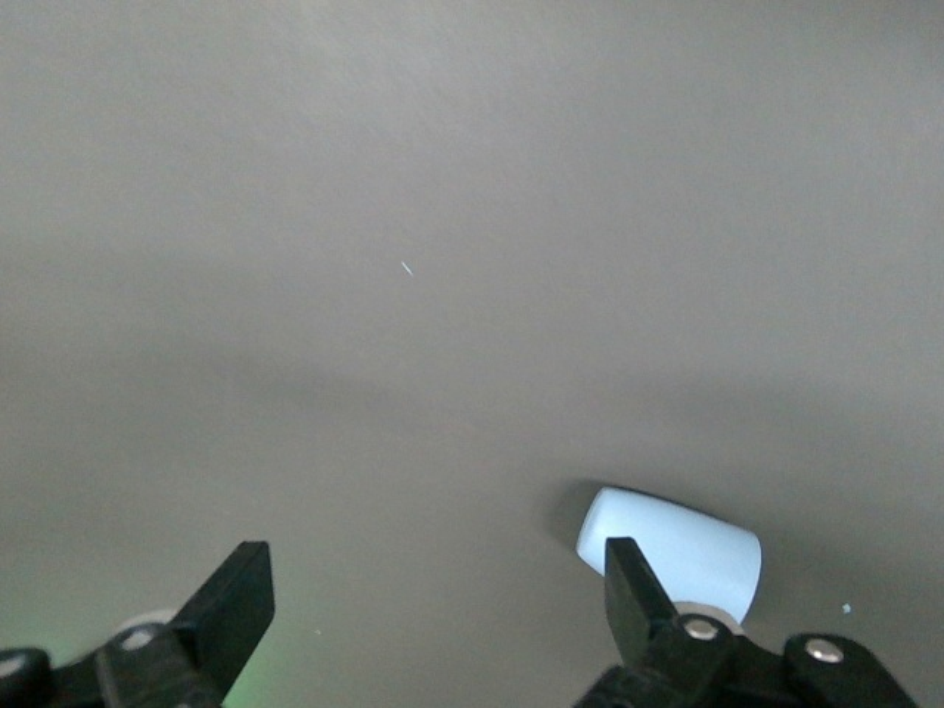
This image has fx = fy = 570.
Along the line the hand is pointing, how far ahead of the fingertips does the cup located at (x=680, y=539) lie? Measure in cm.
The forward distance from the fingertips along the gripper's axis to the cup located at (x=680, y=539) is 20.2cm.
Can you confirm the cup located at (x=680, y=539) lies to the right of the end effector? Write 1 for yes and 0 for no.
1
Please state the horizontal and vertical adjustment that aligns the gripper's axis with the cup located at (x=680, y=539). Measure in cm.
Aligning the claw with the cup located at (x=680, y=539) in the gripper's own frame takes 14.3cm to the right and 7.3cm down.
